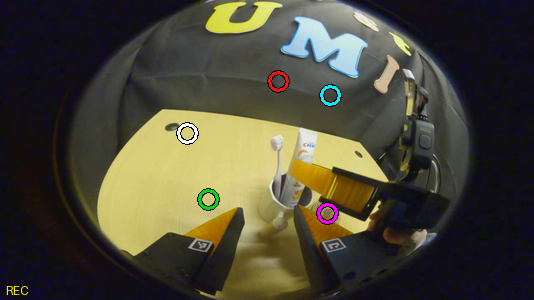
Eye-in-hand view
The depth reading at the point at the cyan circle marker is 538 mm.
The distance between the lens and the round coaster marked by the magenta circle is 314 mm.
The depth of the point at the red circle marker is 497 mm.
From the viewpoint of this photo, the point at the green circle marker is 266 mm away.
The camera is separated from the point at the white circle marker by 416 mm.
